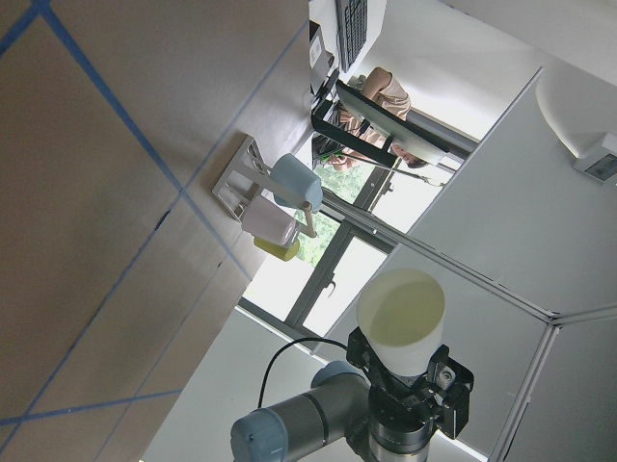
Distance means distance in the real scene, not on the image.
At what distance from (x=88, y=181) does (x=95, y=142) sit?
48mm

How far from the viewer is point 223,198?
892 millimetres

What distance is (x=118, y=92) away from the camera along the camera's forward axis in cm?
47.9

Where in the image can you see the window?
[333,265]

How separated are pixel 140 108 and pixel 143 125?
28 millimetres

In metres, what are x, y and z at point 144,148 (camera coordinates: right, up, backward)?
(-0.211, 0.109, -0.575)

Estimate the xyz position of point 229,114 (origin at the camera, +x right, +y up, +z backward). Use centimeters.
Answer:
(-13.0, 19.7, -73.8)

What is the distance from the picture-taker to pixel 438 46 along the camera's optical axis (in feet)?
8.110

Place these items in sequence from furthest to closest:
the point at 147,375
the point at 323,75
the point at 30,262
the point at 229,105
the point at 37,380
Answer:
the point at 323,75 > the point at 147,375 > the point at 229,105 > the point at 37,380 > the point at 30,262

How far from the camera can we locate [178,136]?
632mm

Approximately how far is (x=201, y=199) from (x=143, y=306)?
0.223 meters

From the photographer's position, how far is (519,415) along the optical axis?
1.360 metres

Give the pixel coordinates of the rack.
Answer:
(252, 188)

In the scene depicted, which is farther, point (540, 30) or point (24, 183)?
point (540, 30)

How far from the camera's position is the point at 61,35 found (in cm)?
38.0

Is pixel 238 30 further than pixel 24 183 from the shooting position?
Yes

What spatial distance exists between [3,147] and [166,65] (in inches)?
8.32

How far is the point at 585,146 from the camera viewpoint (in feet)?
8.302

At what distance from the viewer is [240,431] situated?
0.597m
